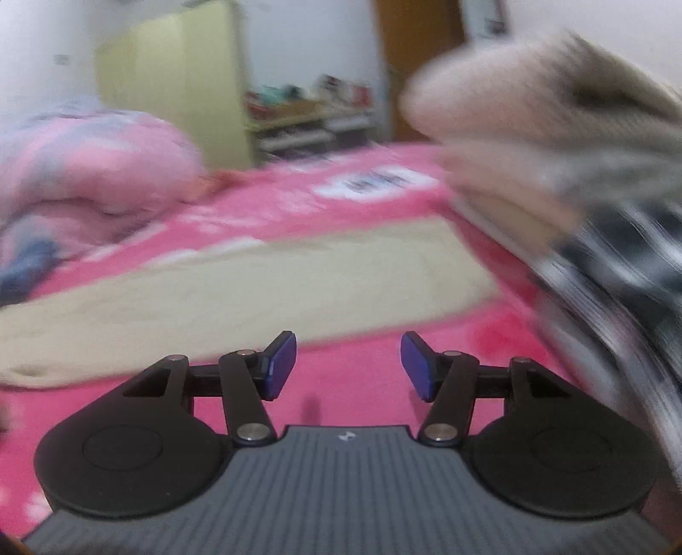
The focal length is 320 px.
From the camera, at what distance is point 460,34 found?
77.04 inches

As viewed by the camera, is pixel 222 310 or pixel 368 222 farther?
pixel 368 222

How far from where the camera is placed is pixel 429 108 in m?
0.319

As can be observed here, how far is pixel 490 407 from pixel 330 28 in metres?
2.597

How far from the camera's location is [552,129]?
0.144 metres

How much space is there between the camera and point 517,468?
4.3cm

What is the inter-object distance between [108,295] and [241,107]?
1.875 meters

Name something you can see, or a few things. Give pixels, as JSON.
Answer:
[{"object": "checked sleeve", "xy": [630, 255]}]

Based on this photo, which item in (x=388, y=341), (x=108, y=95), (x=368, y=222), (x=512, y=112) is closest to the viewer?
(x=512, y=112)

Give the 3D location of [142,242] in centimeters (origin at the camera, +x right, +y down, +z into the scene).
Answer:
(-42.2, -4.7, 56.1)

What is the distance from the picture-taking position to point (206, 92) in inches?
69.34

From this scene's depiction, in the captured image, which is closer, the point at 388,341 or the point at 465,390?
the point at 465,390

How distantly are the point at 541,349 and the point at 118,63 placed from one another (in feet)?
8.779

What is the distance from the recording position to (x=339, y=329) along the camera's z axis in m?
0.234

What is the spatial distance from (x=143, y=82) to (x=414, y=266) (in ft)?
7.680

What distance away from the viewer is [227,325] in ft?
0.841

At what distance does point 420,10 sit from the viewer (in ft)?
5.770

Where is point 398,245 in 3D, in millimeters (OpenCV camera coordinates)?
(54, -21, 336)
